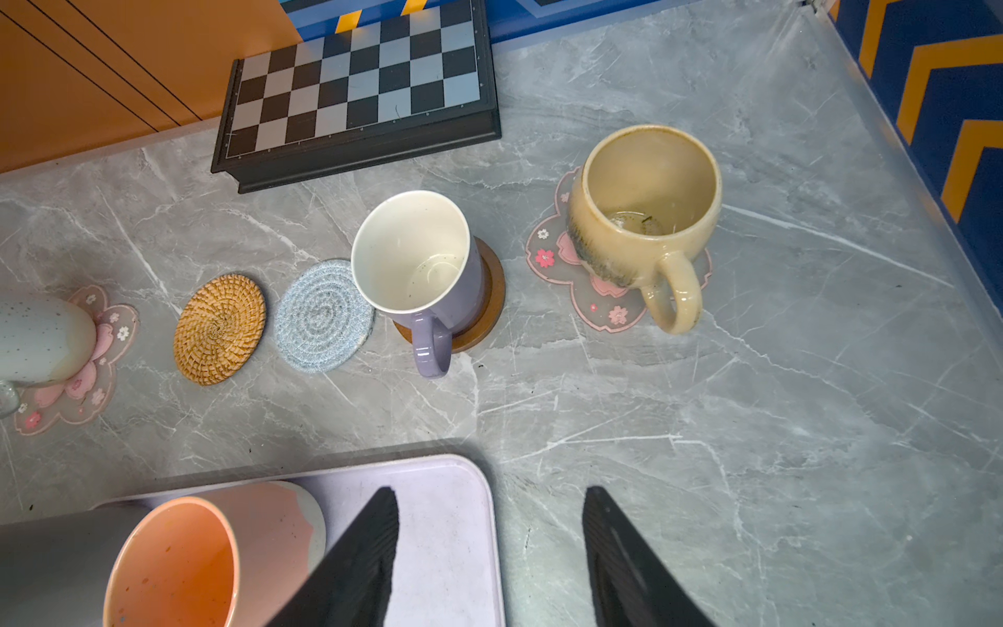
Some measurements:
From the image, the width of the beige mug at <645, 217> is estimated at 0.090 m.
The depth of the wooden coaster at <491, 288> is 0.313 m.
